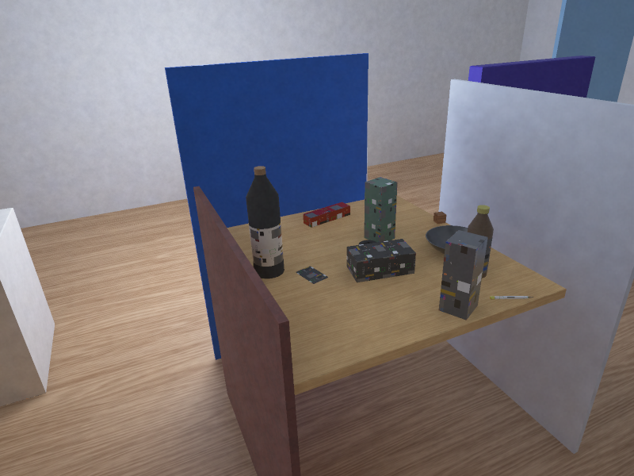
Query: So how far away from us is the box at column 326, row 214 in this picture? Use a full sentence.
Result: The z-distance from the camera to the box at column 326, row 214 is 1.58 m.
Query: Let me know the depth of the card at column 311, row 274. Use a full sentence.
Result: The card at column 311, row 274 sits 1.27 m from the camera.
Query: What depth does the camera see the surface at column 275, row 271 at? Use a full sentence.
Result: In camera coordinates, the surface at column 275, row 271 has a depth of 1.26 m.
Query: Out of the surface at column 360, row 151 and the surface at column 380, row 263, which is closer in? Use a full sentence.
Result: Of the surface at column 360, row 151 and the surface at column 380, row 263, nearest the camera position is the surface at column 380, row 263.
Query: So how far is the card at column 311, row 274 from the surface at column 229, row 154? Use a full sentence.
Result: Measured point to point, the card at column 311, row 274 and the surface at column 229, row 154 are 0.71 m apart.
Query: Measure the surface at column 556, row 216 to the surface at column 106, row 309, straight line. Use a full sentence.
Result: In the real scene, the surface at column 556, row 216 and the surface at column 106, row 309 are separated by 2.26 m, point to point.
